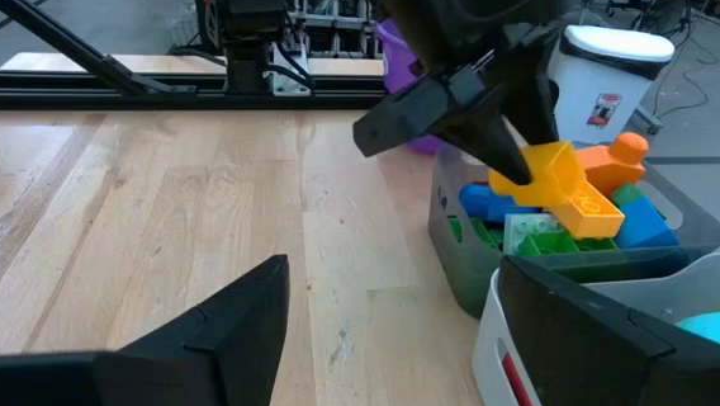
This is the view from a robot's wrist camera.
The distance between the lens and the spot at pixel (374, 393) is 27 cm.
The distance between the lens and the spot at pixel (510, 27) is 24 cm.
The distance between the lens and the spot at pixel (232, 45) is 50 cm.
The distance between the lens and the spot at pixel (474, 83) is 22 cm.
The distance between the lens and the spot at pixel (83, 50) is 47 cm.
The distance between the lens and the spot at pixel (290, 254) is 35 cm.
